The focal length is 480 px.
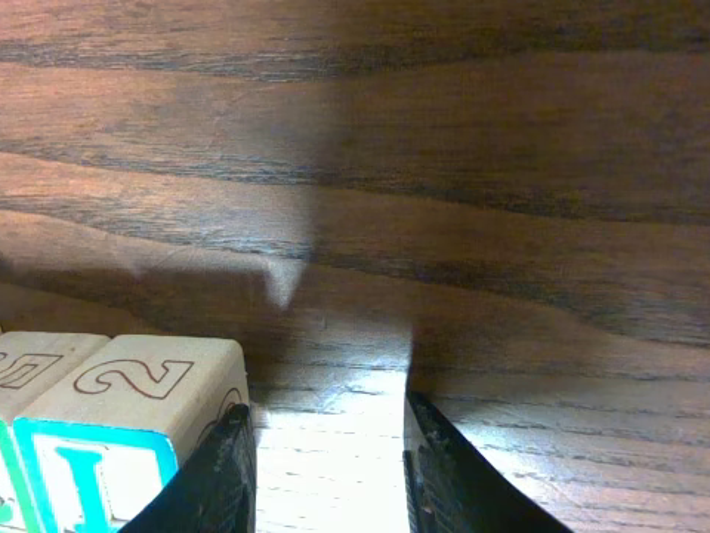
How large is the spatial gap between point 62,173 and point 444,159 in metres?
0.074

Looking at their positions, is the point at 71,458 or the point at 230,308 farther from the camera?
the point at 230,308

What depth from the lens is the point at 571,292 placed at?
85 mm

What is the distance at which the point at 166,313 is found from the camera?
0.098 meters

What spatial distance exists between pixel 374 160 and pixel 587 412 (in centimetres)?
6.1

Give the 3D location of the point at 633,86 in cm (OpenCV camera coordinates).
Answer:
(4.1, -2.7, 7.4)

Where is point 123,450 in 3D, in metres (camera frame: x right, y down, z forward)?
(-0.037, 0.029, 0.073)

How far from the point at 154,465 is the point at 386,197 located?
0.058 metres

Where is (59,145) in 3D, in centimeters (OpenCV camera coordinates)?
(-5.8, -2.4, 9.0)

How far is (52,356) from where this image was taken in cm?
9.5

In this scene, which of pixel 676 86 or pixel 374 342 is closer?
pixel 676 86

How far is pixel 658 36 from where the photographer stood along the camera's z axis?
0.072 metres

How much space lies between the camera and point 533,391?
9.2 cm

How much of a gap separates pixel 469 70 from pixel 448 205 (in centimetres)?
2.1

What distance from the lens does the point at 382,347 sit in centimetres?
9.4

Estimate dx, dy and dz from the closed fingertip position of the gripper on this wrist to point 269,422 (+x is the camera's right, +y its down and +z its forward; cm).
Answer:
(-1.0, 0.0, 0.9)

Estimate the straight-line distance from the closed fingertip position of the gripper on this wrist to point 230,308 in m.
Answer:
0.031

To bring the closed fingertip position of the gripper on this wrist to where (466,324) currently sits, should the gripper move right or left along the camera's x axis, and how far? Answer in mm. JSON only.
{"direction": "right", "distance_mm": 29}

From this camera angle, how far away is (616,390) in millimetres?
90

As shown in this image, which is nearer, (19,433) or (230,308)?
(19,433)

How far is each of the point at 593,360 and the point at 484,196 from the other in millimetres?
36

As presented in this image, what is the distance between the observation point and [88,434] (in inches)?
2.86

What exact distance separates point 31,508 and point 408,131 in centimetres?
9.3

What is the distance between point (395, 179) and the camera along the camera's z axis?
83 millimetres
